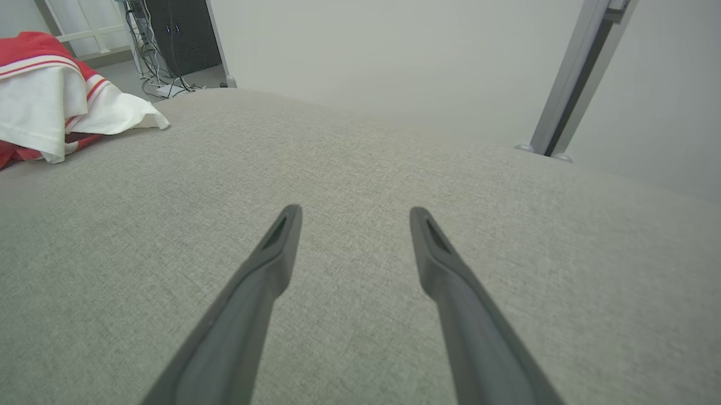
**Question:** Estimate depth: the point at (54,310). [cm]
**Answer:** The distance from the camera to the point at (54,310) is 15.7 cm.

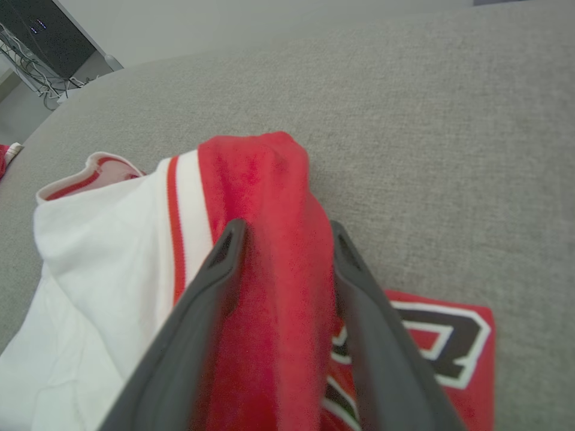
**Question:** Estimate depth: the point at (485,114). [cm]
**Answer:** The distance from the camera to the point at (485,114) is 14.5 cm.

